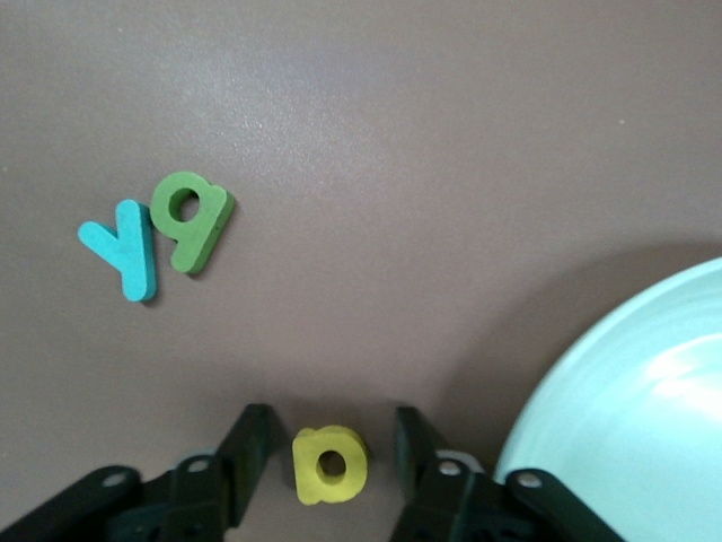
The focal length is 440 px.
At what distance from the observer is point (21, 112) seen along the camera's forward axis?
0.158 m

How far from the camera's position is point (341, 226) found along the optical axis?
15.6 centimetres

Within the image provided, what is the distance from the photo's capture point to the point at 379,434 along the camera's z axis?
6.07 inches

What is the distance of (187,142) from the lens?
0.516 feet

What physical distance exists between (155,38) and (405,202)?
109 millimetres

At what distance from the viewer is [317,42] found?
0.515 ft

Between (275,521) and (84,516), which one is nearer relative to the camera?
(84,516)

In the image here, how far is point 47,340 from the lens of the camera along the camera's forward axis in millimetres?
157

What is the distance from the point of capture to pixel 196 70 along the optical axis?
0.158 metres

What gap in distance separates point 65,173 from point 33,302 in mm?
48

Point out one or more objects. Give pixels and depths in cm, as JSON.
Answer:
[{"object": "yellow round-bowled letter", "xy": [329, 463], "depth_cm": 15.4}, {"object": "dark green letter", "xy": [194, 220], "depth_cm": 15.0}, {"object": "green plate", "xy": [632, 408], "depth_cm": 14.5}]

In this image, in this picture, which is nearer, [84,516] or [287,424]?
[84,516]

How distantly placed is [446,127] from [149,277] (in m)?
0.117

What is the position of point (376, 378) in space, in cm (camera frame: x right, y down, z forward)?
(0.4, 3.7, 15.4)

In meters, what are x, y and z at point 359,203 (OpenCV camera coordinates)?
(-0.002, -0.025, 0.156)

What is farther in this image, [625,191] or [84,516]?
[625,191]

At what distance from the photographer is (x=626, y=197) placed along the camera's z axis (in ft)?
0.505

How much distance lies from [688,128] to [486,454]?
0.137m
